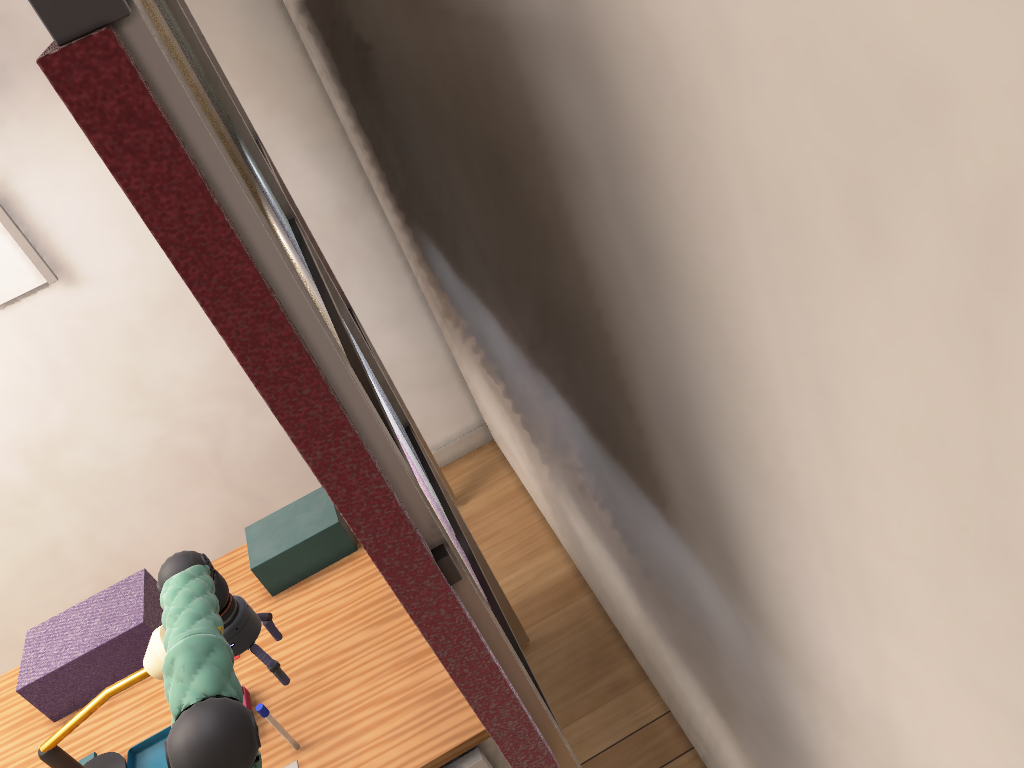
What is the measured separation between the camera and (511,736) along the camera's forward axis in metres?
0.985

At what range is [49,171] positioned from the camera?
2.583 m

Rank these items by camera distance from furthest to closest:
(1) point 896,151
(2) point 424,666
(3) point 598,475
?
(2) point 424,666, (3) point 598,475, (1) point 896,151

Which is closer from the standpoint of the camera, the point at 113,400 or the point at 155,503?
the point at 113,400

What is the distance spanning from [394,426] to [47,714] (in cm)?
118.5

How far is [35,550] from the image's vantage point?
315.0cm

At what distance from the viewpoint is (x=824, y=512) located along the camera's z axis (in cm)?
61.2

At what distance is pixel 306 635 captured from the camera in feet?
6.306

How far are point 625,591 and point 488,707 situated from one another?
107.6 cm

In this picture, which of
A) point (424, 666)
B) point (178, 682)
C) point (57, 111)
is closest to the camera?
point (178, 682)

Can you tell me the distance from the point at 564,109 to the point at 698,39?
262 mm

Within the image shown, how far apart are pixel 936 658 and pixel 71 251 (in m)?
2.835

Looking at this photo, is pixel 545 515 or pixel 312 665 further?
pixel 545 515

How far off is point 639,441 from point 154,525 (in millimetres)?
2776

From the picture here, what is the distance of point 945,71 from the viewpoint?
303 millimetres

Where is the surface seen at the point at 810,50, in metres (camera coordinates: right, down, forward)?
(0.133, -0.148, 0.367)

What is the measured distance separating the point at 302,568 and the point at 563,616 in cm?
105.6

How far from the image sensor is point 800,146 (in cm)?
41.0

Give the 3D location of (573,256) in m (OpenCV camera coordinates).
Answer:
(0.068, -0.140, 0.907)

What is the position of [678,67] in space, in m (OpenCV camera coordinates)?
(0.098, -0.186, 0.484)

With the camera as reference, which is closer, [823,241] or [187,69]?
[823,241]

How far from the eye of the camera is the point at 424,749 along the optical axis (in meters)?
1.584

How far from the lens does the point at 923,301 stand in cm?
38.1
